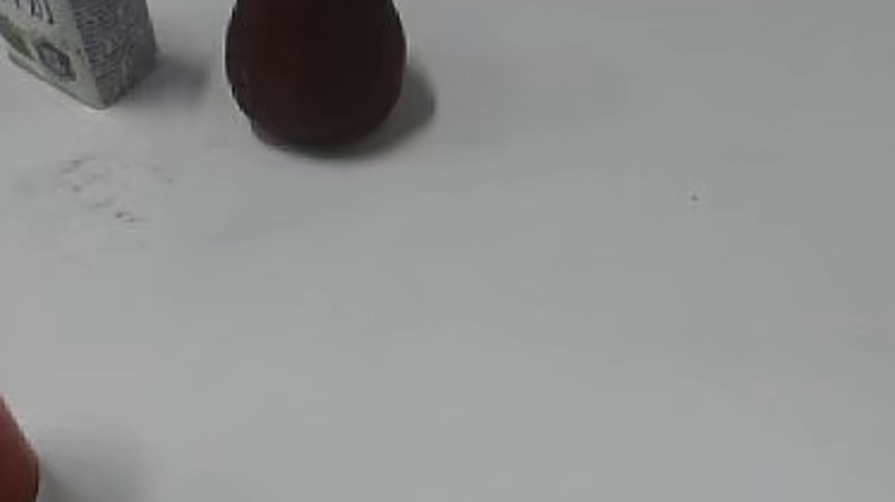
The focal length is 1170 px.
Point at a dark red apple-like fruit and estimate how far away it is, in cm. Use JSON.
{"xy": [314, 32], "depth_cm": 44.1}
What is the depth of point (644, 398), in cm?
40.2
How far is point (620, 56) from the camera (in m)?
0.514
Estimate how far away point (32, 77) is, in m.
0.520
